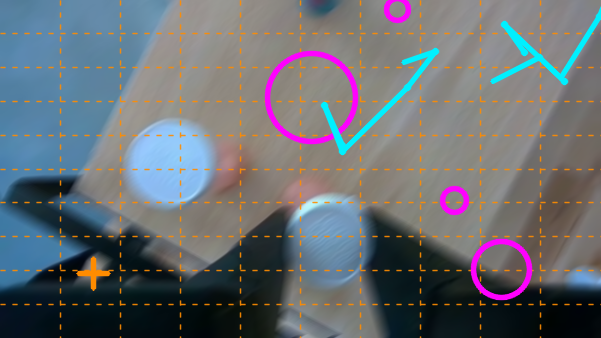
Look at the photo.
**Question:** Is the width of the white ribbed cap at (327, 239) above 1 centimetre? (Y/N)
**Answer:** Y

